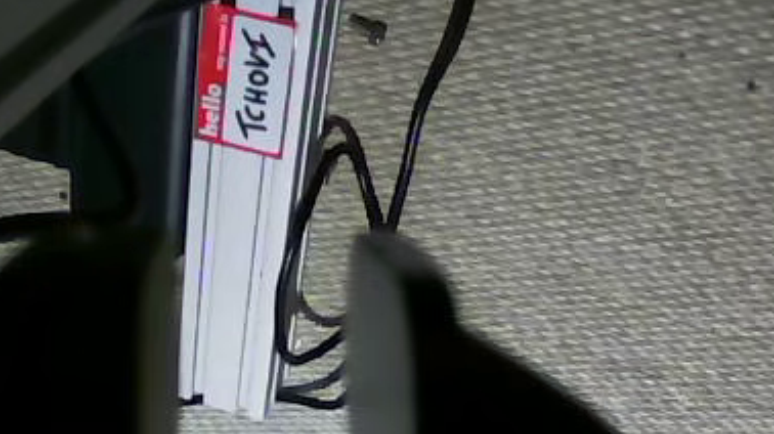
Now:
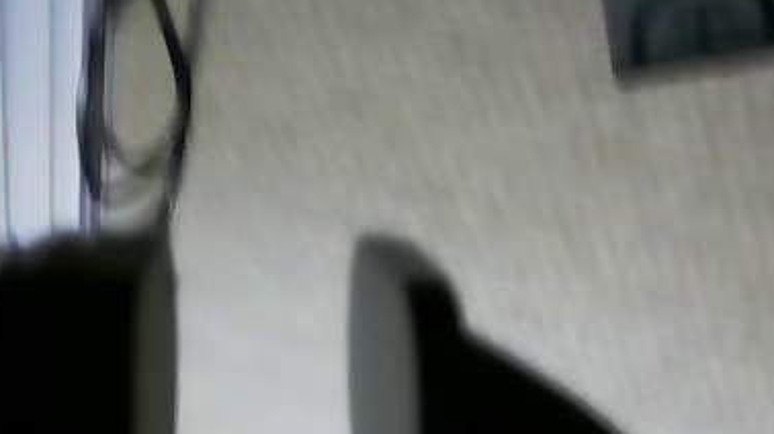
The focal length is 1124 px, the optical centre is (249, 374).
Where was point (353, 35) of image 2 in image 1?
[568, 211]
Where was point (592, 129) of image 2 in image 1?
out of view
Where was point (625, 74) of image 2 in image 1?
out of view
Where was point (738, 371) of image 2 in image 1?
out of view
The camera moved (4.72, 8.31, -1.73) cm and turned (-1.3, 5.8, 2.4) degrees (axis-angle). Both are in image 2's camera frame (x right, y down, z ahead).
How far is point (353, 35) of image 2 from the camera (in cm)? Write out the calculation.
Match in image 1: (568, 211)
Lens distortion: small
With the camera's turn undone = (568, 211) rotated by (1.3, -5.8, -2.4) degrees = (442, 178)
Parallax in y = 178 − 35 = 143 px
Pixels from centre = 178 − 374 = -196 px
Depth = (focal length × move down − pixels from centre × move ahead) ÷ parallax = (1124 × 8.31 − (-196) × (-1.73)) ÷ 143 = (9340.44 − 339.08) ÷ 143 = 9001.36 ÷ 143 = 62.9 cm
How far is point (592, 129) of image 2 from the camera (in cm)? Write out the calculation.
Match in image 1: out of view, so can't triangulate
Depth by eye ≈ 63.4 cm
